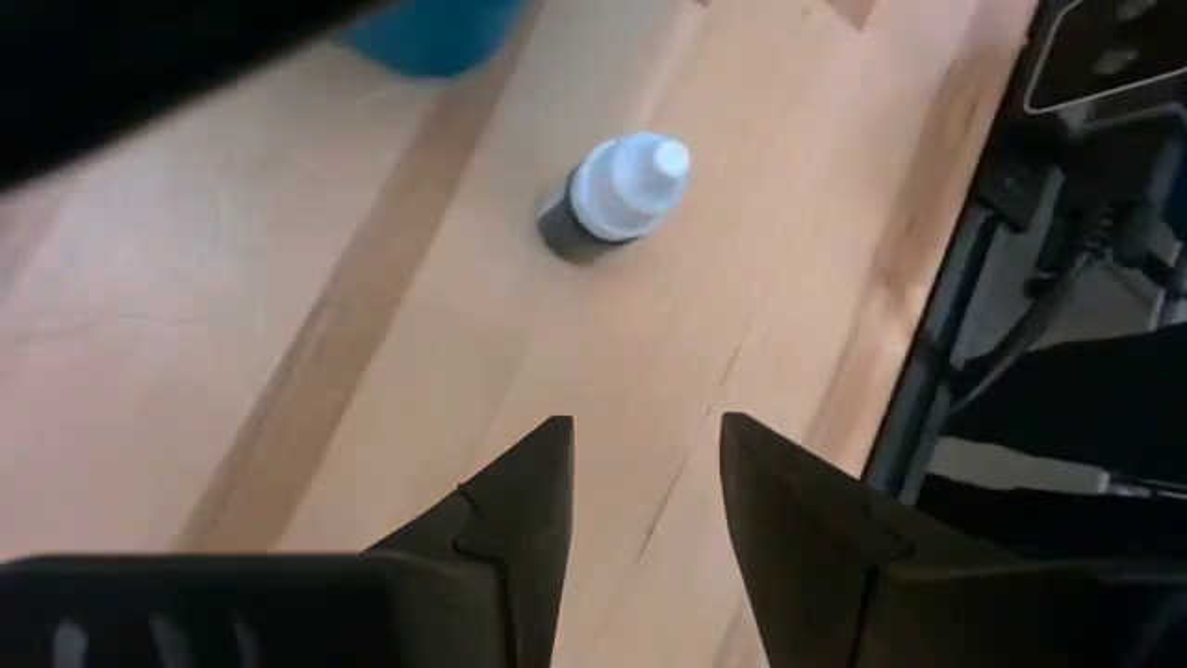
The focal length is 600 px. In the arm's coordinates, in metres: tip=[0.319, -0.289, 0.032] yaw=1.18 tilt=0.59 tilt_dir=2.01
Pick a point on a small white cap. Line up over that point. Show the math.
Small white cap: pixel (627, 186)
Spot straight below the gripper: (579, 431)
Gap right in the image ≈ -0.009 m (measured parallel to the ground, though from here the point appears right of the landing spot)
Gap up in the image ≈ 0.045 m
Image right, in the arm's axes = (cos(yaw), sin(yaw)) = (cos(1.18), sin(1.18)) = (0.381, 0.925)
Image up, in the arm's axes = (-sin(yaw), cos(yaw)) = (-0.925, 0.381)
Move = gap right × image right + gap up × image up = -0.009 × (0.381, 0.925) + 0.045 × (-0.925, 0.381) = (-0.045, 0.009) m
Target = tip + move = (0.319, -0.289) + (-0.045, 0.009) = (0.274, -0.280) m
Distance to move = √((-0.045)² + 0.009²) = 0.046 m
Lined up to begin with (within 0.02 m)? 0.046 ≥ 0.02, so no
